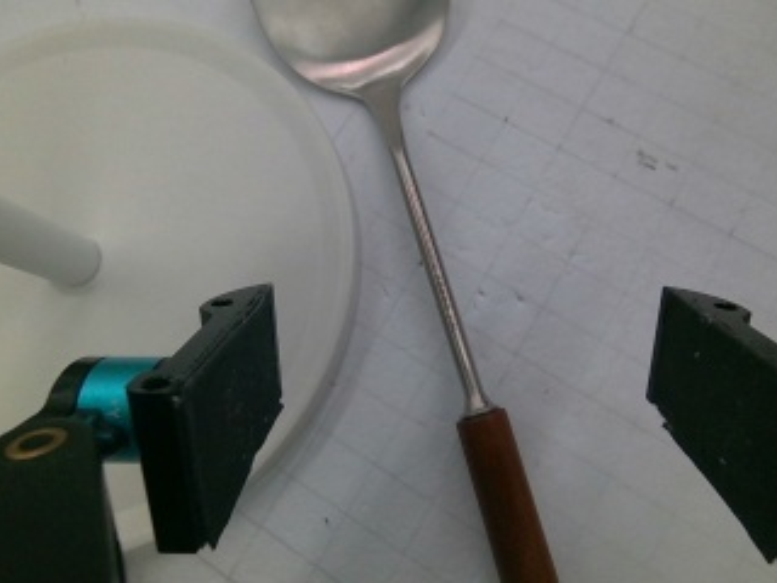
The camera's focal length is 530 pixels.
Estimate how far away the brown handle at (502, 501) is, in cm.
16.6
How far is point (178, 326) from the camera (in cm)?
18.8
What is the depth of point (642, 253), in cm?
19.3
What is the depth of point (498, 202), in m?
0.201
